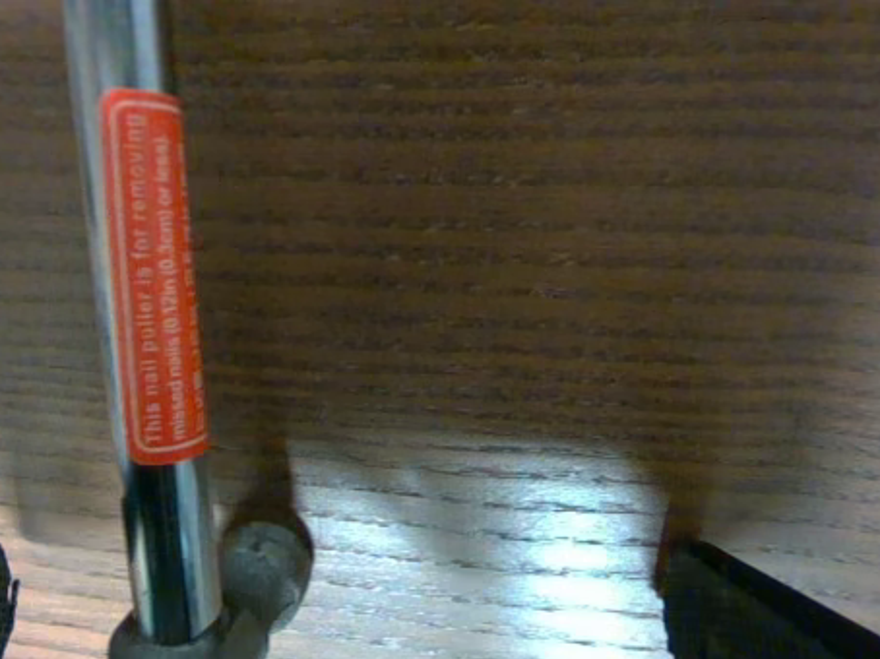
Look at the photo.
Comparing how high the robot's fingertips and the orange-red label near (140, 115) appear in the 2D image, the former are lower.
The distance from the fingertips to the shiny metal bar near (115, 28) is 7.7 cm.
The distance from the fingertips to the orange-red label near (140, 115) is 7.0 cm.
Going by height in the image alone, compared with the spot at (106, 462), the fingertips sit lower.
